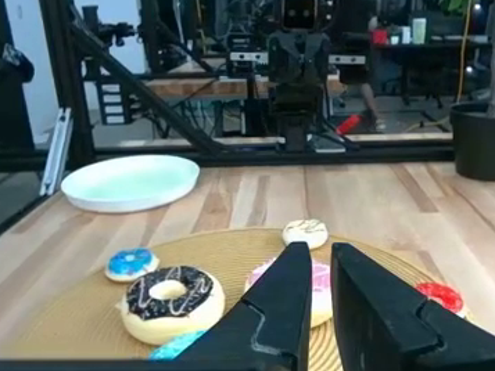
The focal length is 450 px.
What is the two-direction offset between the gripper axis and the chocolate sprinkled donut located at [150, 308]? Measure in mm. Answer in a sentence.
The in-plane displacement from the gripper axis to the chocolate sprinkled donut located at [150, 308] amounts to 111 mm to the left and 143 mm down.
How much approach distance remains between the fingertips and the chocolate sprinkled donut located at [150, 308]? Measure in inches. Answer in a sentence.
The axial distance from the jaws to the chocolate sprinkled donut located at [150, 308] is 7.3 in.
